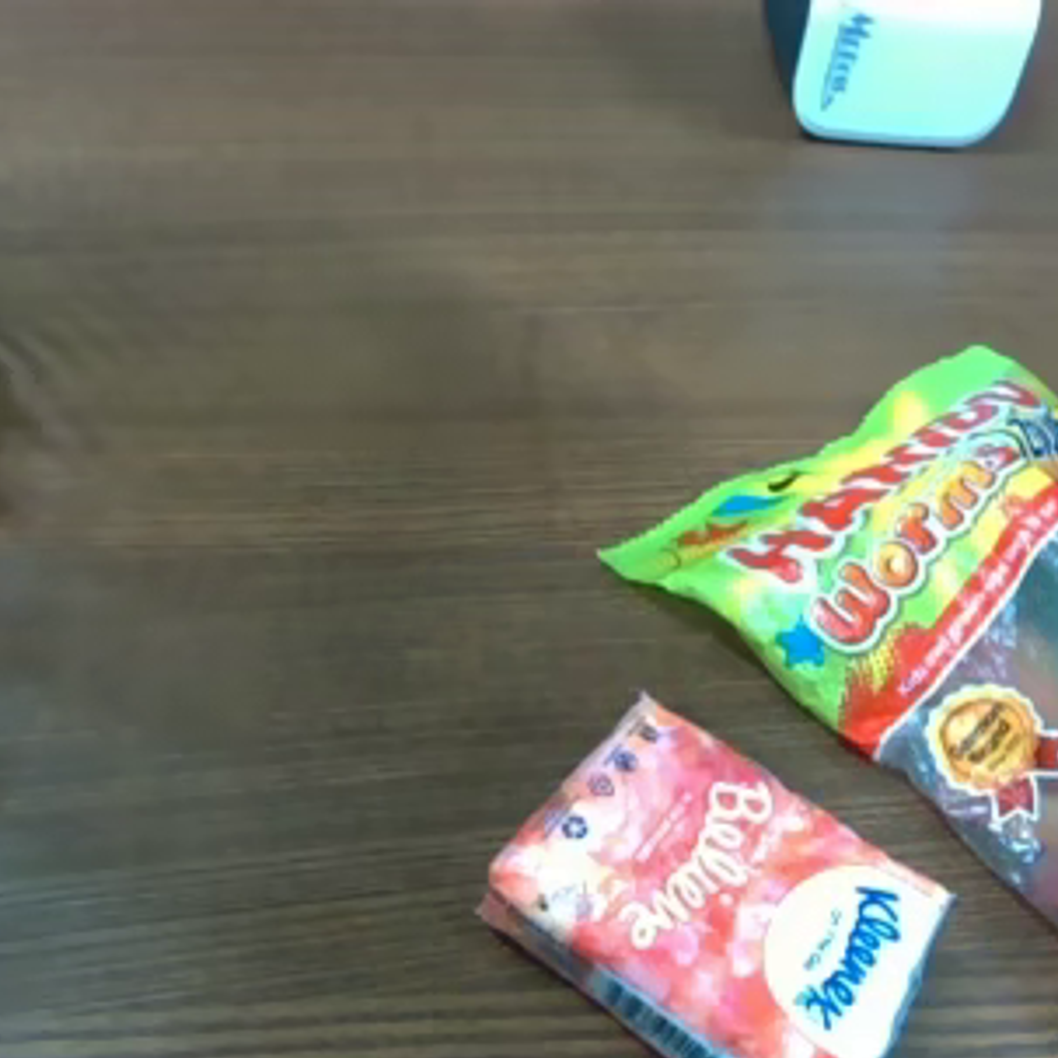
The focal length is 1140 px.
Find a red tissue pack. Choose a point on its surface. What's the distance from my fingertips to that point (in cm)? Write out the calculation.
Where the fingertips would meet: at (481, 1033), depth ≈ 9.5 cm
Red tissue pack: at (717, 916), depth ≈ 20.3 cm
Forward = object depth - fingertip depth = 20.3 - 9.5 = 10.8 cm
Right of the fingertips ≈ 4.1 cm
Down from the fingertips ≈ 1.7 cm
Straight-line distance = sqrt(forward^2 + right^2 + down^2) = sqrt(10.8^2 + 4.1^2 + 1.7^2) = 11.7 cm
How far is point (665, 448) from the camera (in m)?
0.325
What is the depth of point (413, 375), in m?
0.337
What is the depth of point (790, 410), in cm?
34.0
